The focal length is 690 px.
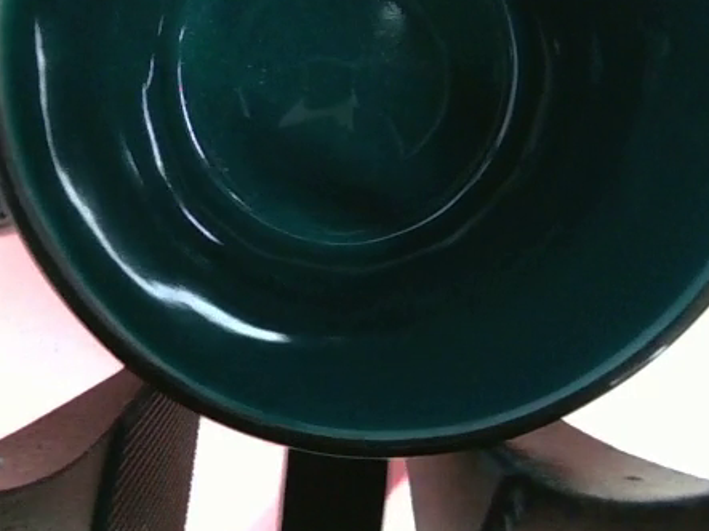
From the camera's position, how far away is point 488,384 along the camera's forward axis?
0.09 m

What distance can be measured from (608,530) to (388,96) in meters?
0.08

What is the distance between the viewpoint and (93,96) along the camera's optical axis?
9.2 centimetres

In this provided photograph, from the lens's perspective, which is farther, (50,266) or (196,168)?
(196,168)

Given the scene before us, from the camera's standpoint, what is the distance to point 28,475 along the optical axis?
0.06 meters

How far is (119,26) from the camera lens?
9.6cm

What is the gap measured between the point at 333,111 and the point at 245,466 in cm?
10.1

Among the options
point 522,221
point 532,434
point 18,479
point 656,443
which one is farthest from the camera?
point 656,443

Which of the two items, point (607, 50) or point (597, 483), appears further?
point (607, 50)

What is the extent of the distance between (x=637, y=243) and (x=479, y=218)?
28mm

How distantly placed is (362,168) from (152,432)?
5.6 centimetres

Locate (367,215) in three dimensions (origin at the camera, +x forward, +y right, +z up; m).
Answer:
(0.120, 0.002, 0.009)

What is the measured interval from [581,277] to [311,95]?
0.05 m

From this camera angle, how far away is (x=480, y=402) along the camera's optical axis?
86 millimetres

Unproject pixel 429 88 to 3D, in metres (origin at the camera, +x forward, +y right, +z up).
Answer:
(0.118, 0.012, 0.030)

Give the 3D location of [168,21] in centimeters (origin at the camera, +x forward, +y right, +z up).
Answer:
(10.7, -3.0, 3.9)

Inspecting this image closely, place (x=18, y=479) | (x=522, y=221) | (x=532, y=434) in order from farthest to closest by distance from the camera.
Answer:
(x=522, y=221) → (x=532, y=434) → (x=18, y=479)

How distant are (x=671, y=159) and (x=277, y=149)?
60 millimetres

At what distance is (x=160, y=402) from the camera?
0.10 metres

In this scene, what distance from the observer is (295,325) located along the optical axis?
99mm

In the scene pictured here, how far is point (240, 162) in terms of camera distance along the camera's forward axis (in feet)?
0.38

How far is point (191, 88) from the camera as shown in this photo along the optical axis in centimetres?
11.3
